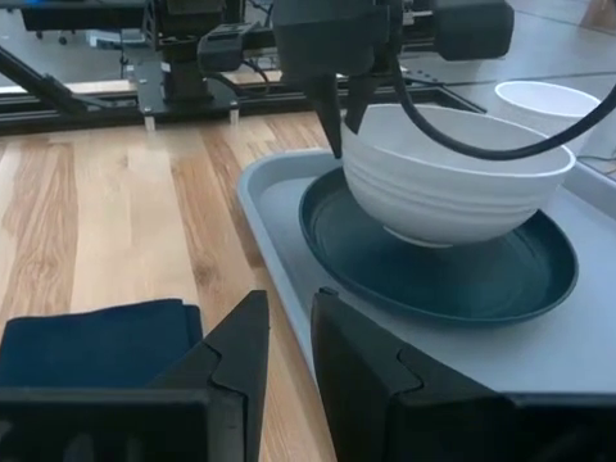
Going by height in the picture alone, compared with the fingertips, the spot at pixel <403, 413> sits lower.
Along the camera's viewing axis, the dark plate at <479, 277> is 12.0 in out.
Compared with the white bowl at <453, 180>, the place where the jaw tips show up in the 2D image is lower.
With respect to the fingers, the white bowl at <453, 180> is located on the right.
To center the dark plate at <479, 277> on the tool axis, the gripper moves 6.2 in to the right and 3.2 in down.
